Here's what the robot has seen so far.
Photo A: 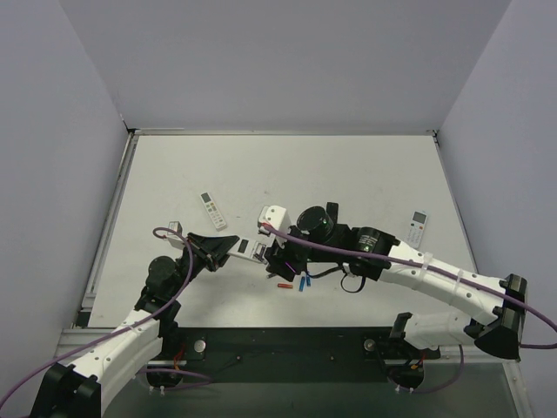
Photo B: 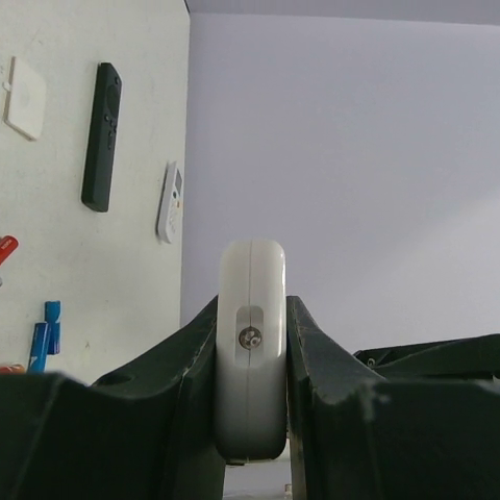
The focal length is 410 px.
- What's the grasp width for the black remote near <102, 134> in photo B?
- 28mm
